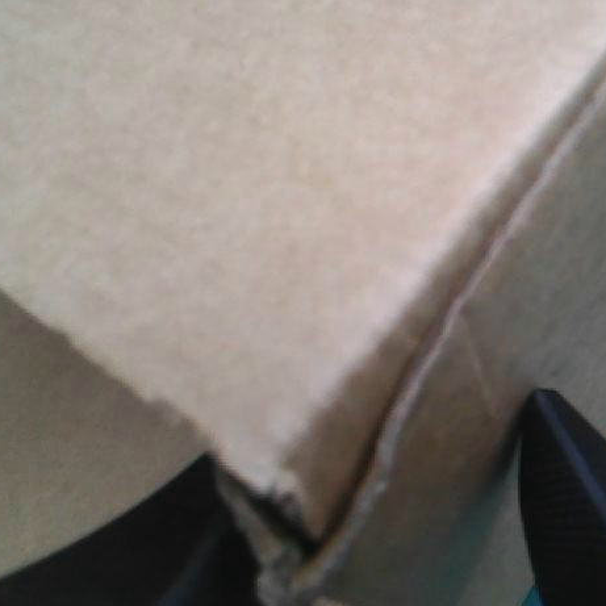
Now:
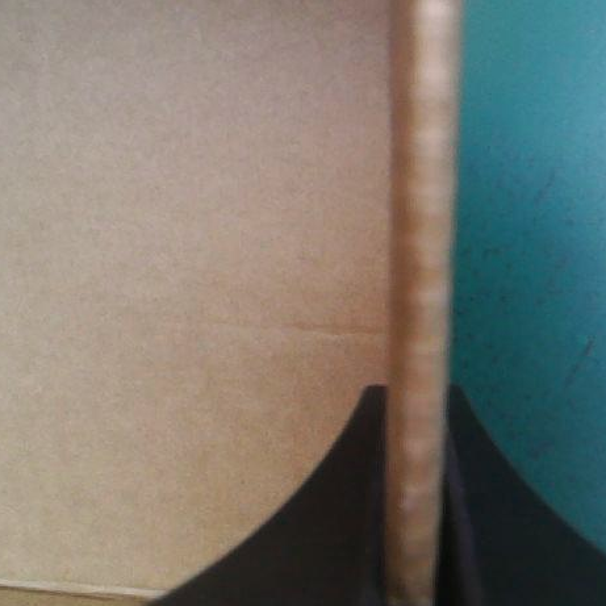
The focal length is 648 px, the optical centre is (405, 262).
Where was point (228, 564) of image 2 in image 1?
on the gripper
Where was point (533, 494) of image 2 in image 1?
on the gripper
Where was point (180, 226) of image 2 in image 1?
out of view
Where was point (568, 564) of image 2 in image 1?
on the gripper
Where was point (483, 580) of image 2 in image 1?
on the gripper
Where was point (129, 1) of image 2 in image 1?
out of view
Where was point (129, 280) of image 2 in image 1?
out of view
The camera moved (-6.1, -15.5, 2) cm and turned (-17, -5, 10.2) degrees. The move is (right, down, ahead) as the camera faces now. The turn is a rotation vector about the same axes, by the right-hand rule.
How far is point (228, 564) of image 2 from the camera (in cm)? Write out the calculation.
In image 1: it moves with the camera, so can't triangulate
Depth by eye ≈ 6.7 cm
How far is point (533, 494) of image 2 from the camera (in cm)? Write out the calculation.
In image 1: it moves with the camera, so can't triangulate
Depth by eye ≈ 8.3 cm
